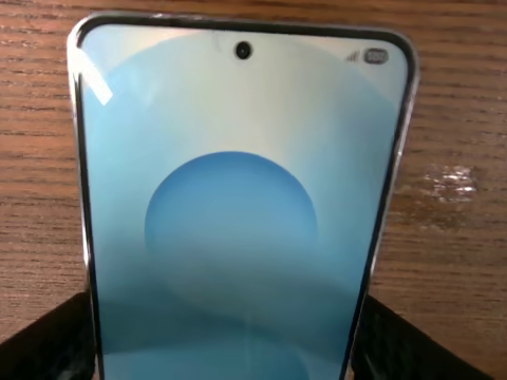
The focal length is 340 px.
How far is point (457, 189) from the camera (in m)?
0.09
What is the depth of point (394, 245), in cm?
9.1
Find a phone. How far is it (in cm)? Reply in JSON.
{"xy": [242, 115], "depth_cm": 7.2}
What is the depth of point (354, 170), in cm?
7.6
